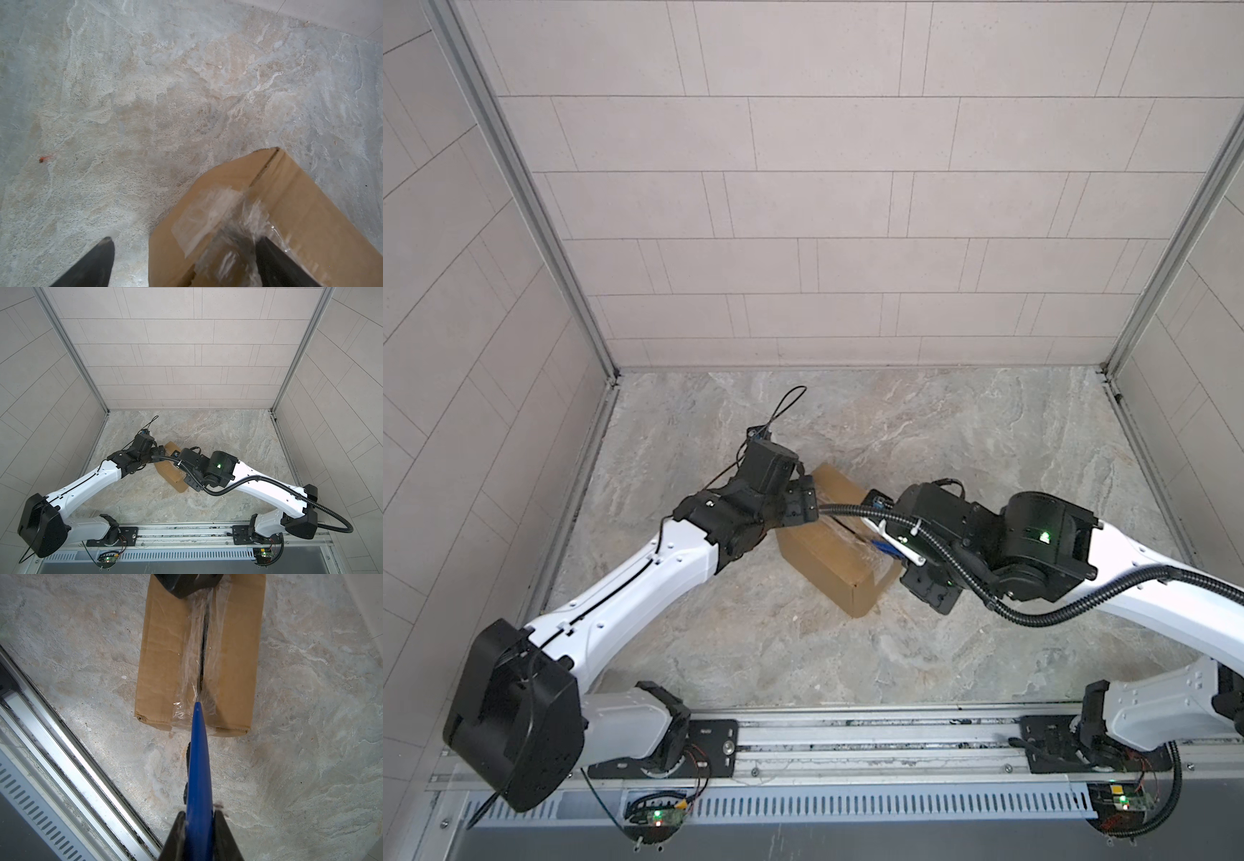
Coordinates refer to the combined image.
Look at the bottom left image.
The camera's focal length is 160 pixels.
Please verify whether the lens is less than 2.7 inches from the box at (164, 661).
no

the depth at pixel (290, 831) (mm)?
358 millimeters

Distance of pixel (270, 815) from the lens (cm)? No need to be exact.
35 centimeters

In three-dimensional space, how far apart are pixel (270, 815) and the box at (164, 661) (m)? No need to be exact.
0.38 meters

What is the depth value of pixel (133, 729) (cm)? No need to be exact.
31 centimeters

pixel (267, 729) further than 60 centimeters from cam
no

